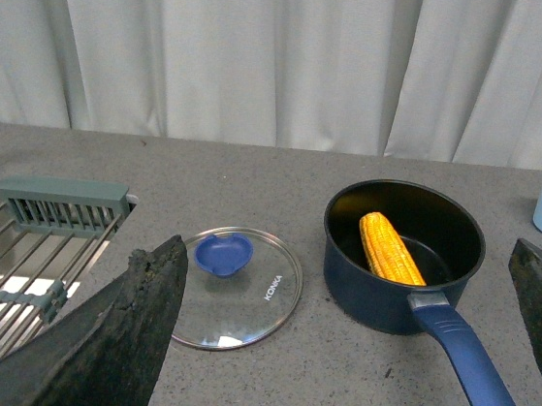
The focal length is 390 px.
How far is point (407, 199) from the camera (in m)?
0.49
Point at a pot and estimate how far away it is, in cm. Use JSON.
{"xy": [442, 236], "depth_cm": 48.1}
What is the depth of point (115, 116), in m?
0.71
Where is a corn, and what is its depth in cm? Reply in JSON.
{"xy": [391, 261], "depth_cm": 39.9}
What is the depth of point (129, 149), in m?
0.69
